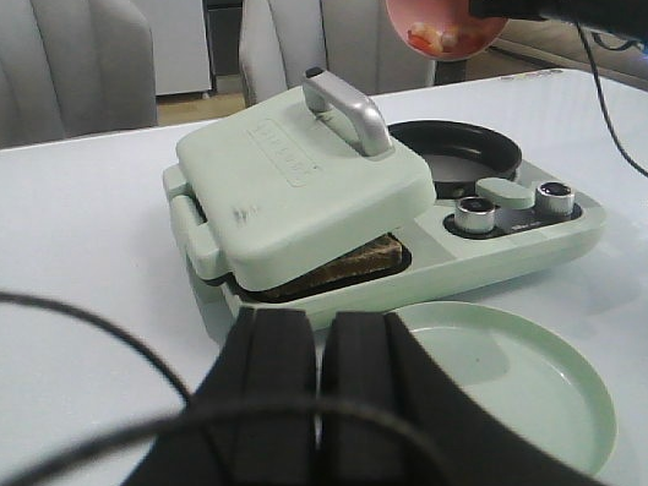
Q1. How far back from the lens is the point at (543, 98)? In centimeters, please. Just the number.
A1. 99.6

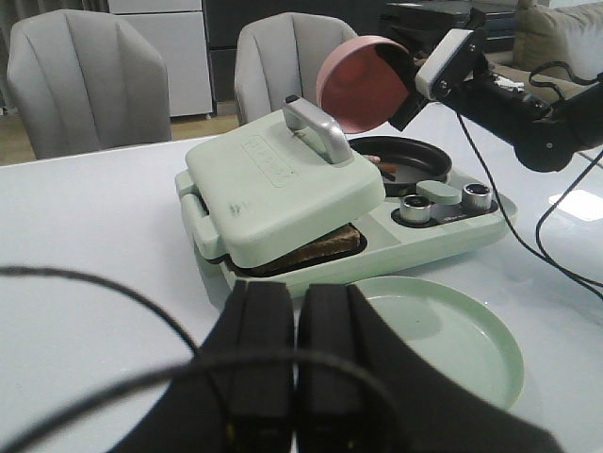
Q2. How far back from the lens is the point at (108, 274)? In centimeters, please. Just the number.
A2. 53.6

